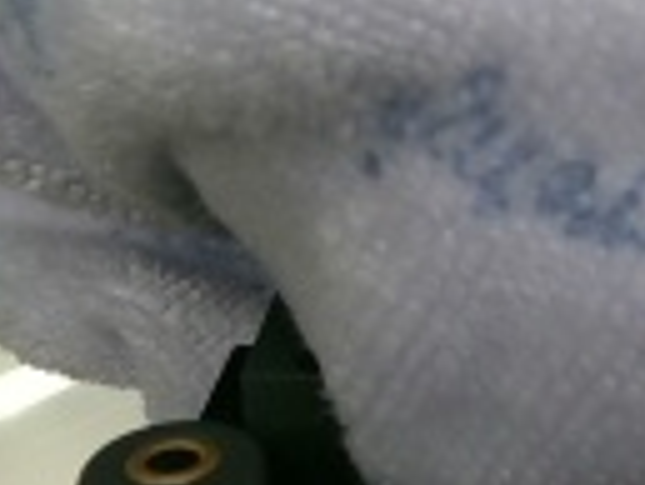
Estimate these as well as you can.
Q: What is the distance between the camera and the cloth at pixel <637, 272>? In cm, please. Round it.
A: I'd estimate 6 cm.
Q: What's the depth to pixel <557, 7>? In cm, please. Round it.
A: Depth: 6 cm.
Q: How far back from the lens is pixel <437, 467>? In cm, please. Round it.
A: Depth: 7 cm.
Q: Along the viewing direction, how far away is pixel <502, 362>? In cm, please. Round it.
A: It's roughly 7 cm from the lens.
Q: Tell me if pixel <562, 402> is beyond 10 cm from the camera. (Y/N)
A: N
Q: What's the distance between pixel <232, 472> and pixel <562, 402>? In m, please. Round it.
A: roughly 0.02 m
